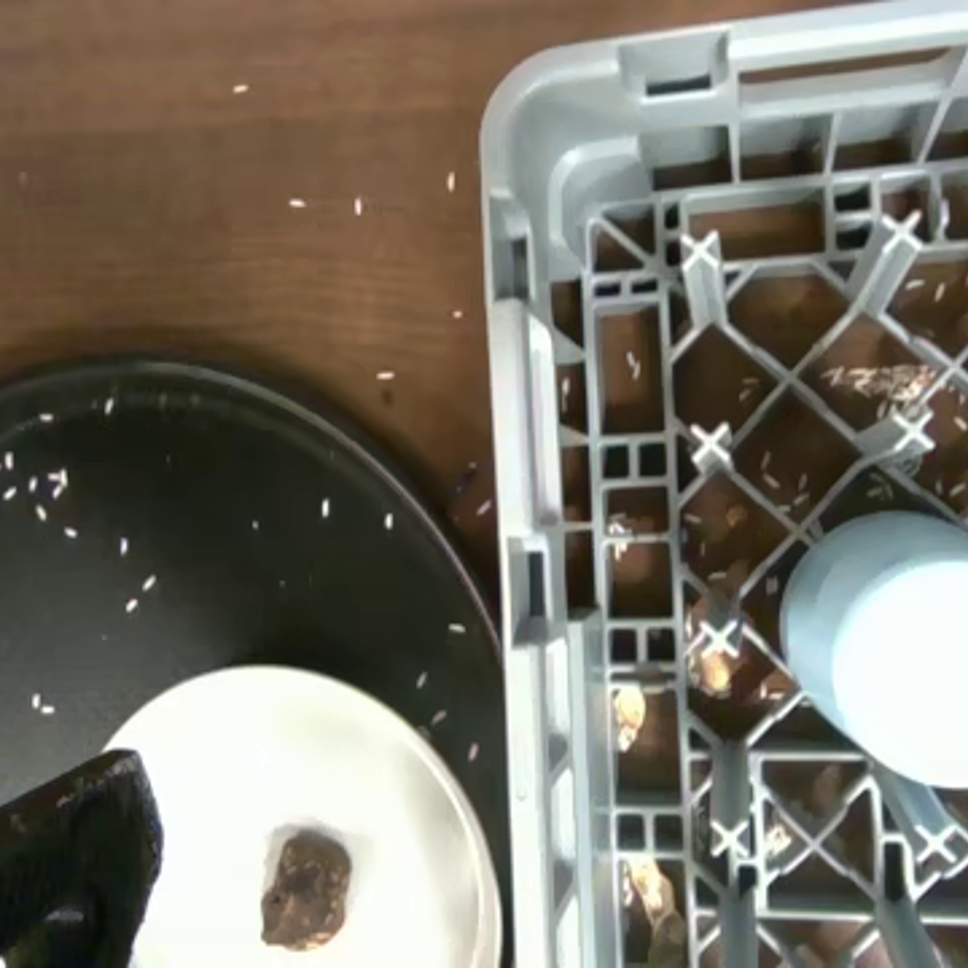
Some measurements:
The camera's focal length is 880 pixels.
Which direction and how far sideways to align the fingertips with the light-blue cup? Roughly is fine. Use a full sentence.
Measured left/right from the fingertips, the light-blue cup sits 86mm right.
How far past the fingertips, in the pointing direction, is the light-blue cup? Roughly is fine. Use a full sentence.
The forward offset of the light-blue cup from the gripper's fingertips along the gripper's axis is 102mm.
